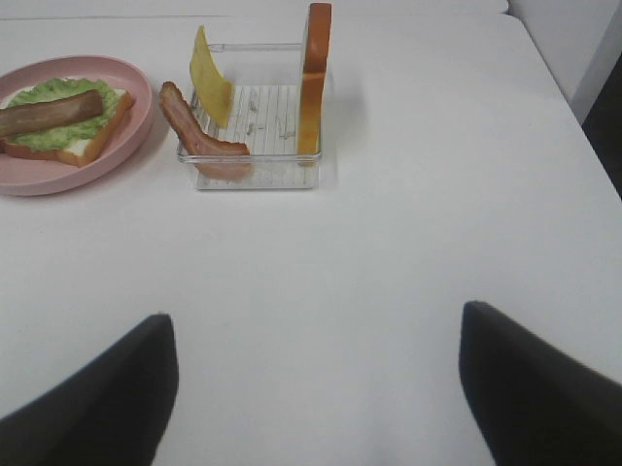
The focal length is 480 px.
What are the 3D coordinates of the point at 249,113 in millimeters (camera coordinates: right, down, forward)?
(-70, -115, 551)

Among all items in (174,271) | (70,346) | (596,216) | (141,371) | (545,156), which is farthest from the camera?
(545,156)

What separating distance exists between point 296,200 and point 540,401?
38.7 centimetres

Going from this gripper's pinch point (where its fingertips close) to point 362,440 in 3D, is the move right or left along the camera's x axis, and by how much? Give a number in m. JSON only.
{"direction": "right", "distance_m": 0.034}

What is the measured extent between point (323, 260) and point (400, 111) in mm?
223

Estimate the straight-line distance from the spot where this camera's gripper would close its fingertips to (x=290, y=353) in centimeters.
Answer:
25.5

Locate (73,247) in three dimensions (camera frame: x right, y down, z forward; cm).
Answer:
(-21.0, 2.9, 43.3)

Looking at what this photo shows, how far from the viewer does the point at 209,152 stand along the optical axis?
1.481 ft

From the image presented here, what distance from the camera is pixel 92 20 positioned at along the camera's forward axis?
2.241 feet

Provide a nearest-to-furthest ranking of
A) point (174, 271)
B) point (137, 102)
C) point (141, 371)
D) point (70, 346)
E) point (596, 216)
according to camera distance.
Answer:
point (141, 371) < point (70, 346) < point (174, 271) < point (596, 216) < point (137, 102)

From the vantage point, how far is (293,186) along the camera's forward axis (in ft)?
1.551

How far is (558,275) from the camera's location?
40.5 cm

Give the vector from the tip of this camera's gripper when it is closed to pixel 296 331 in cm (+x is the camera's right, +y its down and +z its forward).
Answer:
(-1.1, 5.9, 25.5)

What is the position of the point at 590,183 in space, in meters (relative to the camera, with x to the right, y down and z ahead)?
(0.268, -0.030, 0.470)

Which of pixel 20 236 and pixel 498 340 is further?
pixel 20 236

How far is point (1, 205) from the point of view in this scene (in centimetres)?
46.7

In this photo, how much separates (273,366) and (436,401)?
11.8 cm

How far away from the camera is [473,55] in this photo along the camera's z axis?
2.026 feet

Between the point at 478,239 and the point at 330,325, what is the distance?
15.6cm

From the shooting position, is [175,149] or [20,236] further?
[175,149]

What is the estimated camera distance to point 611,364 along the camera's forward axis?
0.354m

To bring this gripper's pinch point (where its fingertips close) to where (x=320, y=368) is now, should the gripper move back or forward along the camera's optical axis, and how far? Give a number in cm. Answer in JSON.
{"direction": "forward", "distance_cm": 23.6}

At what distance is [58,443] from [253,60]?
1.807ft

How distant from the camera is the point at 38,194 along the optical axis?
45.9 centimetres

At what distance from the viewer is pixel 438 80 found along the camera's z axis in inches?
23.05

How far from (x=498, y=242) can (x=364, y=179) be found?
0.136 m

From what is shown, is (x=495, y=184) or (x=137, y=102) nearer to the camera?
(x=495, y=184)
